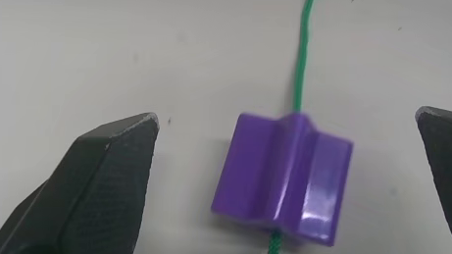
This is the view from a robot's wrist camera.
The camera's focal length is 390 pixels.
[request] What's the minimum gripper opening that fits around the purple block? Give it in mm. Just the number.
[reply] 30
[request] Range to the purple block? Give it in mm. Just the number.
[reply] 92
